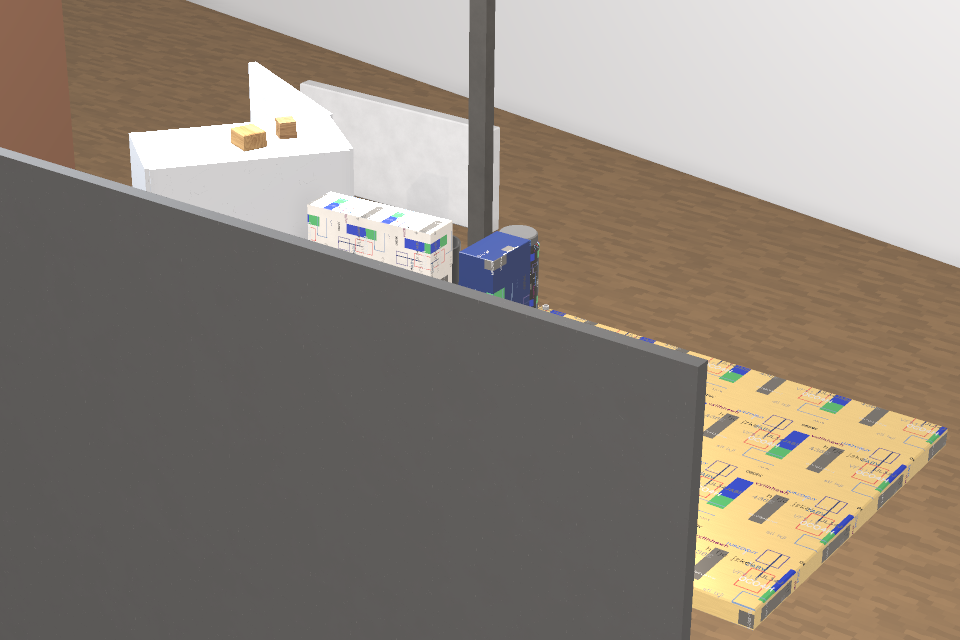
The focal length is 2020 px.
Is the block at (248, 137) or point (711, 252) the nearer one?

The block at (248, 137)

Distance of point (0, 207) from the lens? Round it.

260 cm

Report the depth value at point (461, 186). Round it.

576 cm

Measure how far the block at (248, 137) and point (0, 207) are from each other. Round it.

41 cm

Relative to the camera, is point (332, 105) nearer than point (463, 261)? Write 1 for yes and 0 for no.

0

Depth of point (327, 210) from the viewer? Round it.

275 cm

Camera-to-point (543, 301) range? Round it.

535 cm

